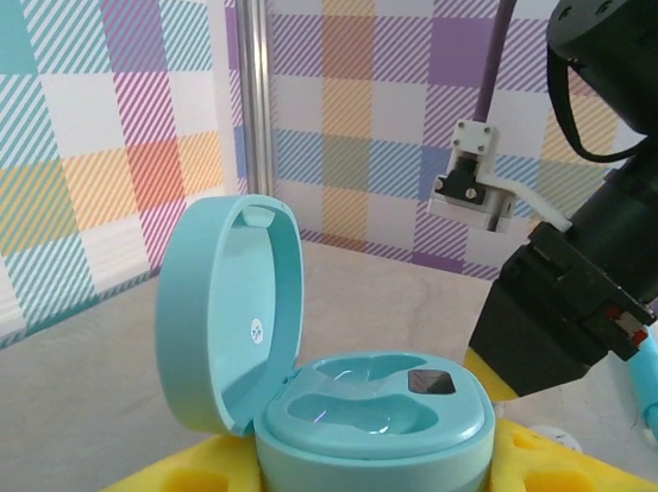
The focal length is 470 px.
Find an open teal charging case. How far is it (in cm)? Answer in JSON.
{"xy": [374, 447], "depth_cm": 6.0}
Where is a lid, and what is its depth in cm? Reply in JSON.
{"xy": [226, 316], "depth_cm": 8.4}
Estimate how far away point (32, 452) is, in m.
0.356
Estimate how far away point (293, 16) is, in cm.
72.5
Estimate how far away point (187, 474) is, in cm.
6.8
